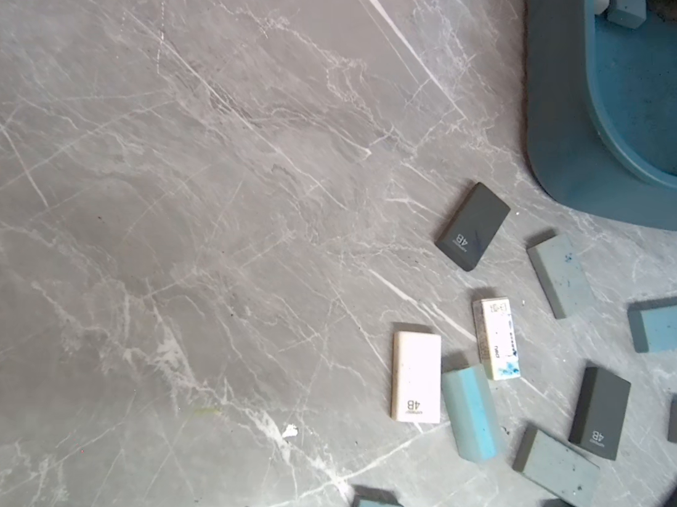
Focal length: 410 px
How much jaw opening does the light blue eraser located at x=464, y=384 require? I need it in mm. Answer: About 24 mm.
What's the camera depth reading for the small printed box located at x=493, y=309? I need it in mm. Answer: About 230 mm.
